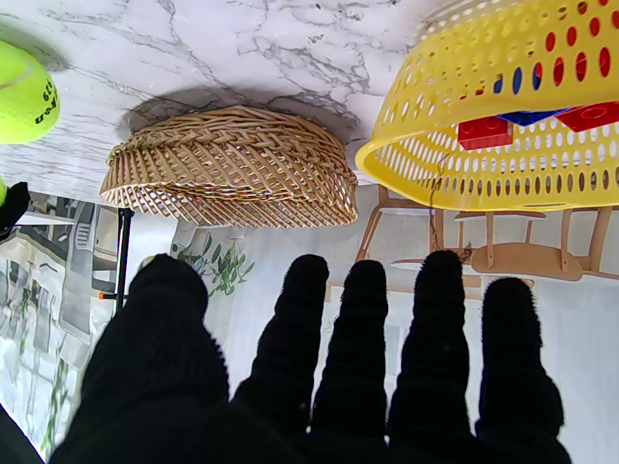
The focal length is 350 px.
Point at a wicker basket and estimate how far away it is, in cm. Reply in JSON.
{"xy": [236, 165], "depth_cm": 26.8}
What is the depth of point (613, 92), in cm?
11.5
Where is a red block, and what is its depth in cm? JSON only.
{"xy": [486, 133], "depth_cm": 23.0}
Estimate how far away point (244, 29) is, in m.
0.20
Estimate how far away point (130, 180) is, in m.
0.30
